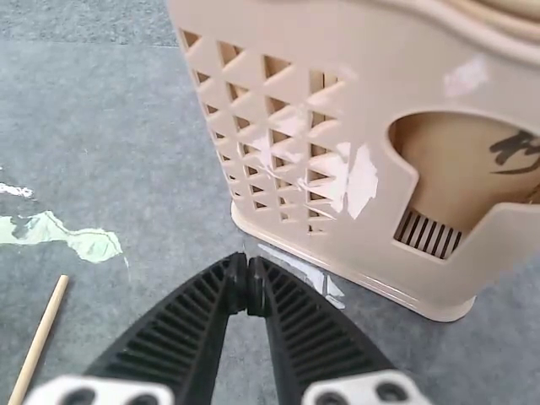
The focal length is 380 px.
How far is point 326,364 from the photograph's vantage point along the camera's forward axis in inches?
3.28

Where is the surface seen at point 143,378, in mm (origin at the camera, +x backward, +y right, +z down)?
(-79, -28, 36)

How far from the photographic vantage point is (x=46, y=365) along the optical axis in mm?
195

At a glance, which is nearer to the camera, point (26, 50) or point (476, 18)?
point (476, 18)

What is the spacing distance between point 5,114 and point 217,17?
26.7 cm

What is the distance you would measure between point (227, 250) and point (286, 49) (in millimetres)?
141

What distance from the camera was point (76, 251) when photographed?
227mm

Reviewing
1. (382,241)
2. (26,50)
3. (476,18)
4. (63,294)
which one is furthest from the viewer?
(26,50)

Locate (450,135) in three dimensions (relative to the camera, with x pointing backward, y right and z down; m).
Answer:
(-0.104, 0.047, -0.018)

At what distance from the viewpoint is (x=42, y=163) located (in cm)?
26.4

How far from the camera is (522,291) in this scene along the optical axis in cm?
20.1

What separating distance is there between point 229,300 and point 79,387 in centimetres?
5.1

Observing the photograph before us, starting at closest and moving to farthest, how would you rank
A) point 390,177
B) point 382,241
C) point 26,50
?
point 390,177, point 382,241, point 26,50

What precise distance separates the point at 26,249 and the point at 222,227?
0.118m

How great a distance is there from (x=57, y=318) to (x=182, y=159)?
11.9 centimetres

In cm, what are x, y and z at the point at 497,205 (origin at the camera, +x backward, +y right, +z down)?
(-11.2, 6.4, 0.1)

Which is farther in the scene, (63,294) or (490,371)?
(63,294)

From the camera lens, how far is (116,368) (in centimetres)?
8.1

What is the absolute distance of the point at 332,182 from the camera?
145mm

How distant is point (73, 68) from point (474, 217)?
12.67 inches

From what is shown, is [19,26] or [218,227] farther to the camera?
[19,26]

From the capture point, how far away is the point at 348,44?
93 mm

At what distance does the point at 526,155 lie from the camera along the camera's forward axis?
98mm
